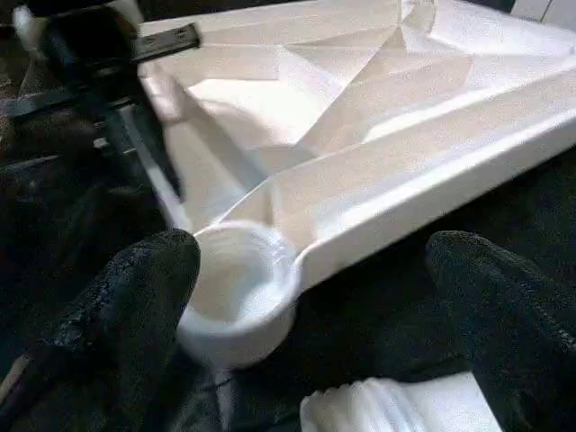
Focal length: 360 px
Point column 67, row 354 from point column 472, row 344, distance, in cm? 8.2 cm.
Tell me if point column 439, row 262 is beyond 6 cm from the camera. Yes.
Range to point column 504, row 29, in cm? 45.1 cm.
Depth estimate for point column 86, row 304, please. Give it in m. 0.063 m.
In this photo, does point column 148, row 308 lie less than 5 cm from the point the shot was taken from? No.
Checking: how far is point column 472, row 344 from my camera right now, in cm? 8.2 cm.
